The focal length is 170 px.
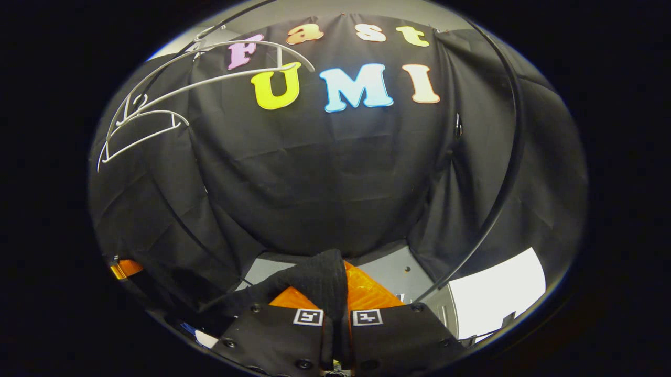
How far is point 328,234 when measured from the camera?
3.288 feet

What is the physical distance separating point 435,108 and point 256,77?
100.4 centimetres

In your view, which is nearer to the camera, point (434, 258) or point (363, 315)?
point (363, 315)

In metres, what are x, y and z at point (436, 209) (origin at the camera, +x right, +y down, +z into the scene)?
(0.618, 0.119, 0.902)

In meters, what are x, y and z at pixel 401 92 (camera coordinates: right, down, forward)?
(0.333, -0.577, 0.667)

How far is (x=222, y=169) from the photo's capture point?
0.842m

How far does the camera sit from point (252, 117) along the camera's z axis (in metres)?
0.736

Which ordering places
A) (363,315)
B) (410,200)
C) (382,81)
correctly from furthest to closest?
(410,200) → (382,81) → (363,315)

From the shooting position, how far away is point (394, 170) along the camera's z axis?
32.95 inches

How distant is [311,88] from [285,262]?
1.233 m

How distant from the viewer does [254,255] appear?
107.8 cm

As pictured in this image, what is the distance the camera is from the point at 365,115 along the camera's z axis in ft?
2.400

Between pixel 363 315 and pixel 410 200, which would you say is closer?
pixel 363 315

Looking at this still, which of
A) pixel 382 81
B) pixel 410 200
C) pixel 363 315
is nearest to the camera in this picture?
pixel 363 315

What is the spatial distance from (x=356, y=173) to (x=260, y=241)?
0.869m

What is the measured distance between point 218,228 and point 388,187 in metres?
1.048

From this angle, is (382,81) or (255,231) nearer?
(382,81)

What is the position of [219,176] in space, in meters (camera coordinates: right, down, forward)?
(-0.731, -0.114, 0.856)

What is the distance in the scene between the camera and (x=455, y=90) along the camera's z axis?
58.7cm

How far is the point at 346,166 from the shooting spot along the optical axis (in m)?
0.834

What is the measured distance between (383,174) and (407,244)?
62.2 cm

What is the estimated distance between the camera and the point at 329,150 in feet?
2.641

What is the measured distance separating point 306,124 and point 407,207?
0.791m
